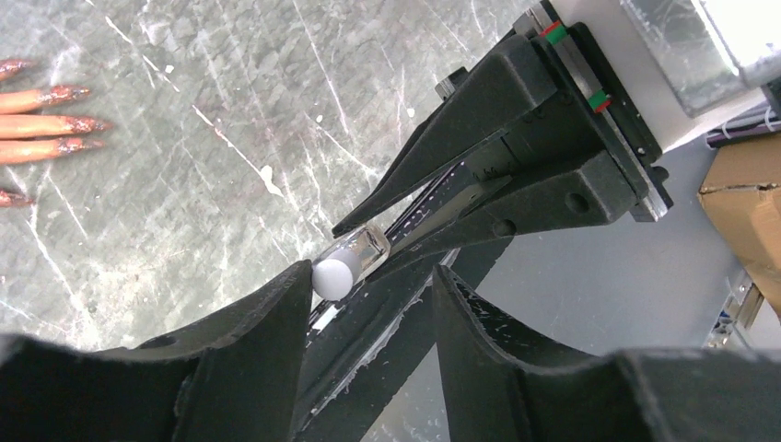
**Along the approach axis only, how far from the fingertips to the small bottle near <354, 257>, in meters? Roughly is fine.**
0.01 m.

